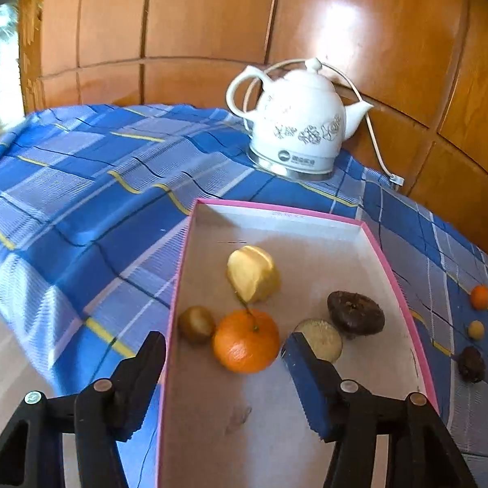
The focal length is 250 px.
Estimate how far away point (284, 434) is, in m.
0.131
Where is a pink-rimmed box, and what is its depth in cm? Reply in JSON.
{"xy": [182, 272], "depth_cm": 17.8}
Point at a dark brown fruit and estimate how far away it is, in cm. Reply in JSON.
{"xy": [355, 314], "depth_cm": 16.1}
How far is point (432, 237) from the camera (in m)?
0.323
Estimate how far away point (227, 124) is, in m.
0.495
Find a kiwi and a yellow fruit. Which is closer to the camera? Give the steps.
Kiwi: pixel (196, 324), depth ~ 15.4 cm
Yellow fruit: pixel (253, 274), depth ~ 18.1 cm
Compare the depths: 15.4 < 18.1
Closer: kiwi
